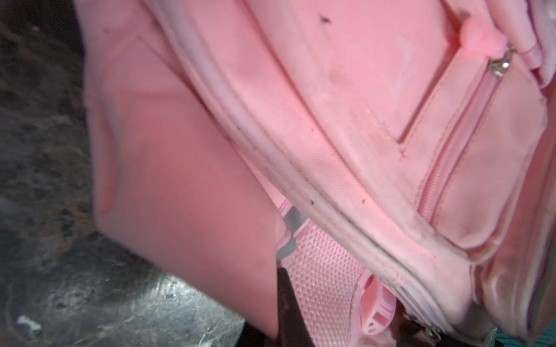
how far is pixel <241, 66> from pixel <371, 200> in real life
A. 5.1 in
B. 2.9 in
B. 2.9 in
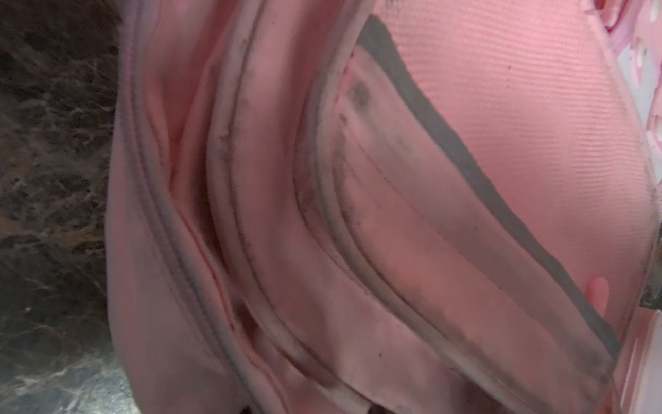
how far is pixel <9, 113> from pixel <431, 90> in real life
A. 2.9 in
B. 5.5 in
B. 5.5 in
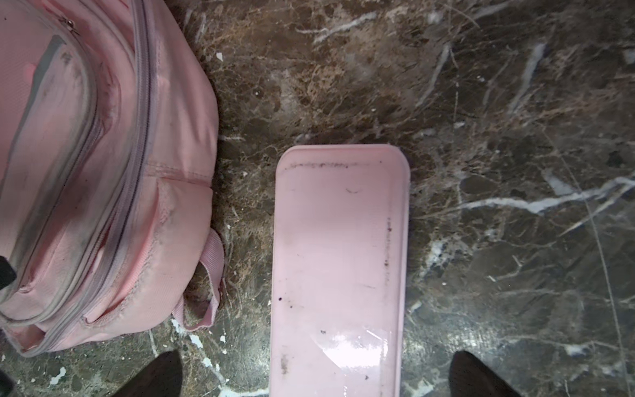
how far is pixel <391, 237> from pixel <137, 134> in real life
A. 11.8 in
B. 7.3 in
B. 7.3 in
